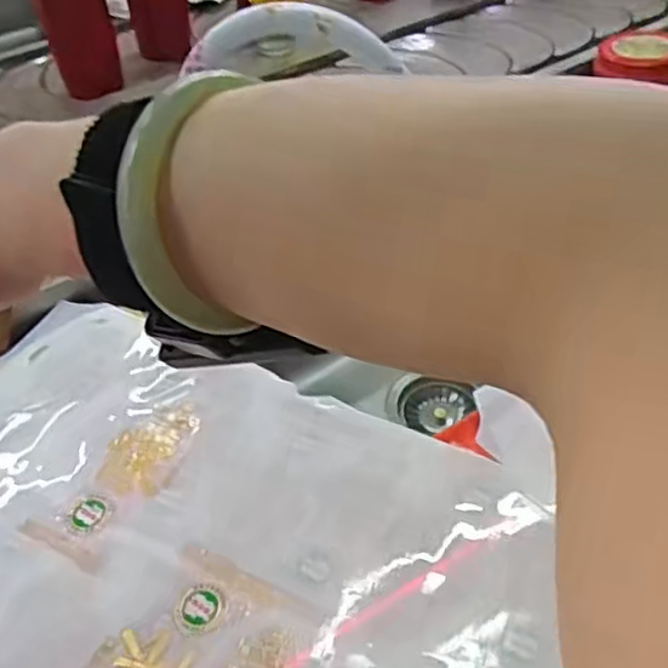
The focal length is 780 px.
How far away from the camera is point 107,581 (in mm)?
514

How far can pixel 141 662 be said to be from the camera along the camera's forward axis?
46.6cm

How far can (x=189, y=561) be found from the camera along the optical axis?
523 mm

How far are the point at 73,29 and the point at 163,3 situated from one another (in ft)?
0.467

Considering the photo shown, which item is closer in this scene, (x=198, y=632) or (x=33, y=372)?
(x=198, y=632)

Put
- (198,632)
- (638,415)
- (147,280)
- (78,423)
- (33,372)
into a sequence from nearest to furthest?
(638,415)
(147,280)
(198,632)
(78,423)
(33,372)

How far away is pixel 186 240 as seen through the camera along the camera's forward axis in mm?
208

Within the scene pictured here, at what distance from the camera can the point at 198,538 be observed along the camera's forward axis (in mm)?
536

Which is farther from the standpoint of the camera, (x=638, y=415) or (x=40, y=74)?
(x=40, y=74)

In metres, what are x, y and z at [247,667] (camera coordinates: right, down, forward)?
(-0.051, 0.196, 0.459)

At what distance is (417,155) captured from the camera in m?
0.164

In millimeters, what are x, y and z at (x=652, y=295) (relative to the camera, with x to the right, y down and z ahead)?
(53, -6, 132)

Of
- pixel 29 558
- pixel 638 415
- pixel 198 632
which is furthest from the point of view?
pixel 29 558

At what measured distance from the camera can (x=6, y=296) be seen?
1.035 feet

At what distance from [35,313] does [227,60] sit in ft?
1.039

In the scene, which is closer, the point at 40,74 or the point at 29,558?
the point at 29,558

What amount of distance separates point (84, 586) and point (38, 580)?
0.033 metres

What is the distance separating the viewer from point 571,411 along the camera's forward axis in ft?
0.436

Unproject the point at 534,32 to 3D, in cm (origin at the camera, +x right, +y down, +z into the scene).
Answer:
(28.1, -42.4, 110.0)

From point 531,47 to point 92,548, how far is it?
2.785ft

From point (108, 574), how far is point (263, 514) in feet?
0.363

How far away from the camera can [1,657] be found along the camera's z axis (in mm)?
473
